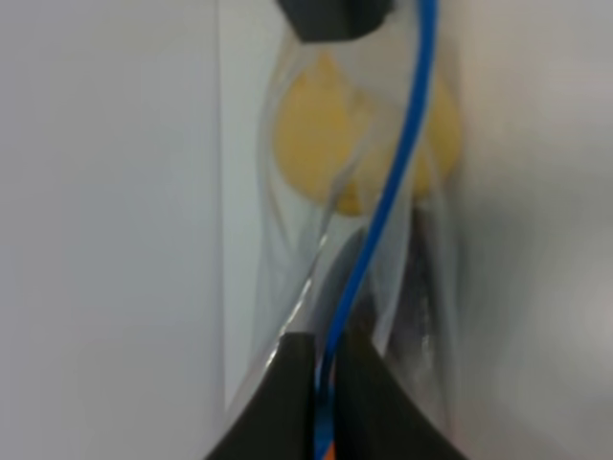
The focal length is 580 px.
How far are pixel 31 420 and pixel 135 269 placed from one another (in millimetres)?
117

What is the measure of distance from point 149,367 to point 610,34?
0.30 meters

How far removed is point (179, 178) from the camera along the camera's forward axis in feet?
1.12

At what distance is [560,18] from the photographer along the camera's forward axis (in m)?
0.15

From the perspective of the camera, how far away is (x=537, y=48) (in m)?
0.16

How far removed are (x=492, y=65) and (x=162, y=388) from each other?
0.908 ft

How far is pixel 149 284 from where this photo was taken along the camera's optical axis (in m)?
0.35

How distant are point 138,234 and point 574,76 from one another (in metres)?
0.26

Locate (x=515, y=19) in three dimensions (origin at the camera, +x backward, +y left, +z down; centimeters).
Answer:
(-16.3, -5.8, -5.7)

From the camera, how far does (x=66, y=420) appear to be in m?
0.36

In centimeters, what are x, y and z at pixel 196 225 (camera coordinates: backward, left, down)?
(-34.4, 6.4, -0.1)

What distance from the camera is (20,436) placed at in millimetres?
363

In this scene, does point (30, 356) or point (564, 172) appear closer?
point (564, 172)

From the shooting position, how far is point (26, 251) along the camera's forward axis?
34.6 cm

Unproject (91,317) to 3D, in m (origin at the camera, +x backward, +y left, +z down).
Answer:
(-0.350, 0.128, 0.054)

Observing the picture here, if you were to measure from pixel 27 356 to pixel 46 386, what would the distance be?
0.02m

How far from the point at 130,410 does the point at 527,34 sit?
30.7 centimetres

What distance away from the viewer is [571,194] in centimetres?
15.6

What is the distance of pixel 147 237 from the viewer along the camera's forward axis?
0.34m
